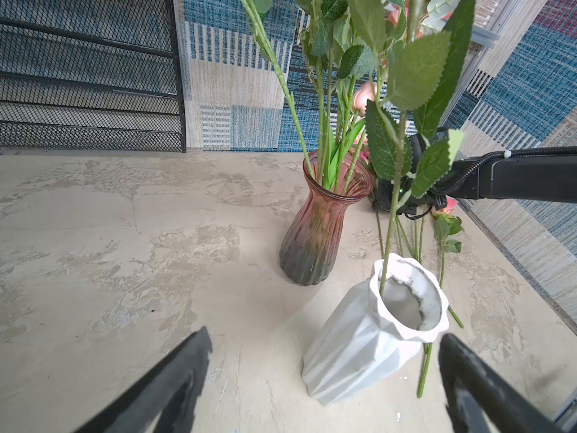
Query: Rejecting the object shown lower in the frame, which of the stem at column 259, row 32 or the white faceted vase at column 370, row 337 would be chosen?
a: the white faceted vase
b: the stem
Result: b: the stem
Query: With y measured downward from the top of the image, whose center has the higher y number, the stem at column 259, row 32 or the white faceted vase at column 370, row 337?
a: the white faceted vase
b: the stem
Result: a: the white faceted vase
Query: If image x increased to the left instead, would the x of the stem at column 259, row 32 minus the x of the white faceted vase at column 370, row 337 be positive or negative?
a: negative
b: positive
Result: b: positive
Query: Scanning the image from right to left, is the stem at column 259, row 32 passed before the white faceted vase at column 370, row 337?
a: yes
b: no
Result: b: no
